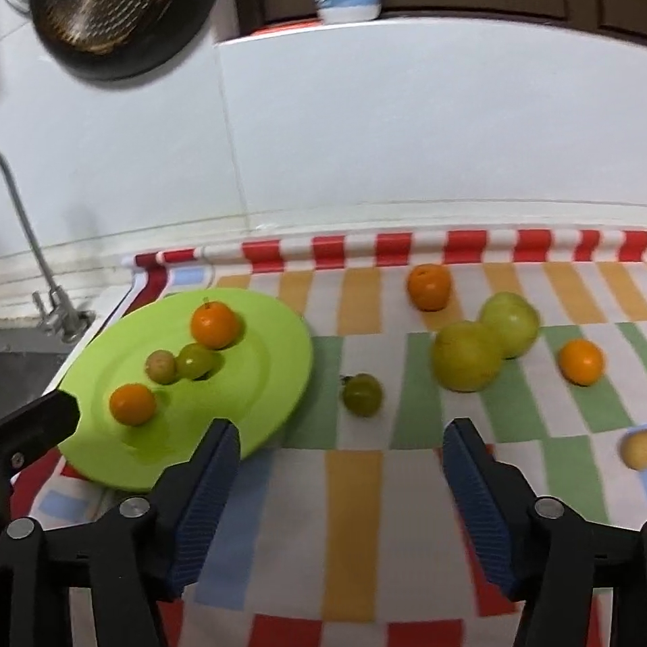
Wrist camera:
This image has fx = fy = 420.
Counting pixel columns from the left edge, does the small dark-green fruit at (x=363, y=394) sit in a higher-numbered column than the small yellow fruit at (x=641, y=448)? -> no
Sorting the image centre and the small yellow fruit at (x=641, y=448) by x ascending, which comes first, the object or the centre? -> the centre
